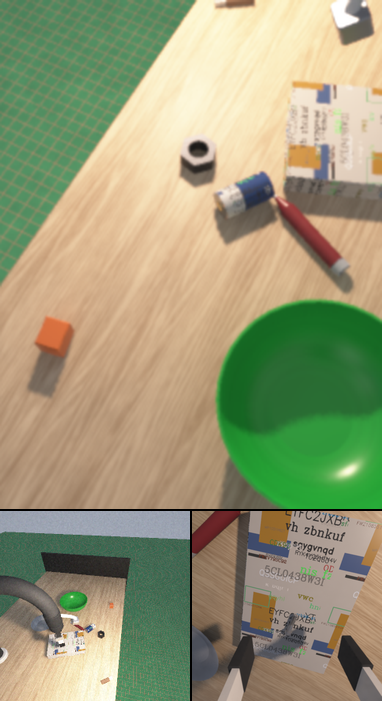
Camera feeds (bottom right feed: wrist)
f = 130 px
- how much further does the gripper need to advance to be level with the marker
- Approx. 0.089 m
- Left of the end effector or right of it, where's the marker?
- Left
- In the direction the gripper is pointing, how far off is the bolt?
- Approx. 0.047 m
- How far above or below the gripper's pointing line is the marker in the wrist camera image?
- 0.105 m up
